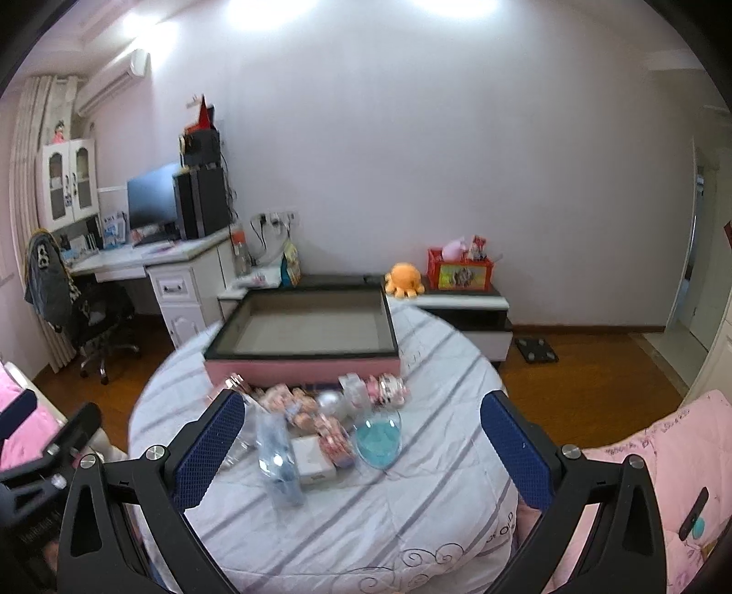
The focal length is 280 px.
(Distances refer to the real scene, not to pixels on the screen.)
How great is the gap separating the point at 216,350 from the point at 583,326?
2.313 m

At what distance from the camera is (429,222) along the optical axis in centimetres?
146.8

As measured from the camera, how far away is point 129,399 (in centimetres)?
117.4

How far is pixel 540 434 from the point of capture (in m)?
0.071

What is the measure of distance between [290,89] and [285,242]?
0.911 meters

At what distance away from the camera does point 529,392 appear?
124.9 cm

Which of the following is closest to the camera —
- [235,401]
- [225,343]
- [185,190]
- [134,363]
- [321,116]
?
[235,401]

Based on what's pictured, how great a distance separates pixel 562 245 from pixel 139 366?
288.3 cm

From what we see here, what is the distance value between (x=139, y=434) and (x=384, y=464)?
0.330 m

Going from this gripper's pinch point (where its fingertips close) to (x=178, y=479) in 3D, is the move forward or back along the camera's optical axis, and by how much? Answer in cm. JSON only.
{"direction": "back", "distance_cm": 7.5}

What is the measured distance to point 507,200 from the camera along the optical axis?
53.63 inches

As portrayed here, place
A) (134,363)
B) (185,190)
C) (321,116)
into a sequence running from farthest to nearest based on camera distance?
1. (134,363)
2. (321,116)
3. (185,190)

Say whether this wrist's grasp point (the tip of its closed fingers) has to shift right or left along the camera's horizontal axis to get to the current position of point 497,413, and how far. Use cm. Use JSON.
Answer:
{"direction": "right", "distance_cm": 4.9}

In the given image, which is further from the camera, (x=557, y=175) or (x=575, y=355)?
(x=575, y=355)

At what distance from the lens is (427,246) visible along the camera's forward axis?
5.029ft

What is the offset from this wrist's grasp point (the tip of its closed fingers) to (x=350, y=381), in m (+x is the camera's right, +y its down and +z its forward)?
(-0.014, 0.045, 0.203)

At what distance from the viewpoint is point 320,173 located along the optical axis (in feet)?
4.528

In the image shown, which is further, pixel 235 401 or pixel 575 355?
pixel 575 355

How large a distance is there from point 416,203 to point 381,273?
17.65 inches

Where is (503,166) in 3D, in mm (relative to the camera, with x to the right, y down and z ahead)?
(801, -821, 1274)

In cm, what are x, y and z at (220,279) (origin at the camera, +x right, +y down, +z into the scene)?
(-73.9, -17.8, 135.1)

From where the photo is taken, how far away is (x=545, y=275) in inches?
60.59

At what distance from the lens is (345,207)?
4.794 ft

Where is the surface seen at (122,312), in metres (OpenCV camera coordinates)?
(-1.582, -0.003, 1.378)

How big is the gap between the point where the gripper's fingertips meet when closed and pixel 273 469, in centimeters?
15.6

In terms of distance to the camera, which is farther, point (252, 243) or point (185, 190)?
point (252, 243)

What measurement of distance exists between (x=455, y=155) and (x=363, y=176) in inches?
20.33
